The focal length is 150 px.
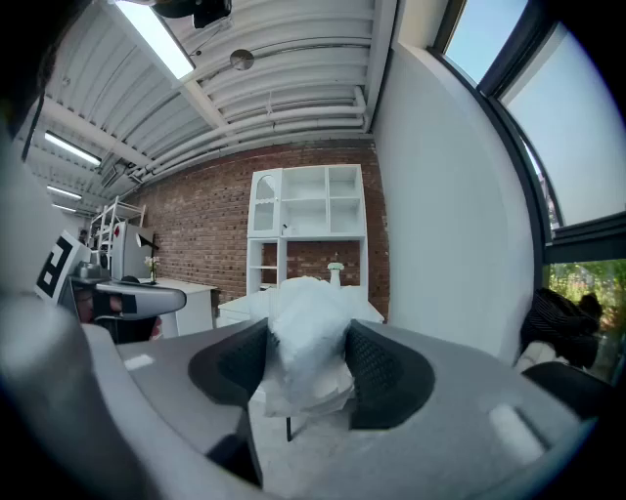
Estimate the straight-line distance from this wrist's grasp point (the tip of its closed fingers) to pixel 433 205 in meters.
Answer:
0.953

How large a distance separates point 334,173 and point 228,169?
1411mm

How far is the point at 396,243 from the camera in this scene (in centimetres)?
120.1

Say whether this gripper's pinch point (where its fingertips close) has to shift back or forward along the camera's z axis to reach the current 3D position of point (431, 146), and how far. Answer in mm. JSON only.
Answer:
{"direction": "forward", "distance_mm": 488}

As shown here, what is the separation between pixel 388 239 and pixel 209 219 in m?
2.081

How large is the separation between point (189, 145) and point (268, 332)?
2.405m

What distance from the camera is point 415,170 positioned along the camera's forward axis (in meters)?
0.811

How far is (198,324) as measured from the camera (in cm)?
121.6

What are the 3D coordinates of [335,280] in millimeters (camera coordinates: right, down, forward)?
(197, 274, 1212)

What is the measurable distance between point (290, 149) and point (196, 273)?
1947 millimetres

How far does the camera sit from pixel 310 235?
1.156 m

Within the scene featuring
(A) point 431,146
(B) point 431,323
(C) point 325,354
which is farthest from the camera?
(B) point 431,323

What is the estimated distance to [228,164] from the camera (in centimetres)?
167.9

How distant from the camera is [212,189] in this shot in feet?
5.461

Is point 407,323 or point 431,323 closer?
point 431,323

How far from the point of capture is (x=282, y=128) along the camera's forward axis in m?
1.322

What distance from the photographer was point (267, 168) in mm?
1598

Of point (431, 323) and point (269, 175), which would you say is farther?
point (269, 175)

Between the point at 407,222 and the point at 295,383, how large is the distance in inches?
47.96

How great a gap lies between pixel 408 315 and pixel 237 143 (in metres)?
2.579

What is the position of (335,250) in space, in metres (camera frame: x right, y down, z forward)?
(0.238, 0.023, 1.424)

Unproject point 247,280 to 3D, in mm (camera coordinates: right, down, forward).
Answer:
(-533, 275, 1169)

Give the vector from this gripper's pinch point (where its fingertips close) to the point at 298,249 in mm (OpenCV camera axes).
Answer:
(-120, -39, 1358)

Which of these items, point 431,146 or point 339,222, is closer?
point 431,146

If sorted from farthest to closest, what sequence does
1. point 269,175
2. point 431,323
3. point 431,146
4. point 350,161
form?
point 350,161, point 269,175, point 431,323, point 431,146

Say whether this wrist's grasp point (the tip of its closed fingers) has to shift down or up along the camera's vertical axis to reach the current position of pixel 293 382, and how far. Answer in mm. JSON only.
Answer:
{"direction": "down", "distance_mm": 30}

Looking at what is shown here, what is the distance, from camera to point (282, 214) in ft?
4.079
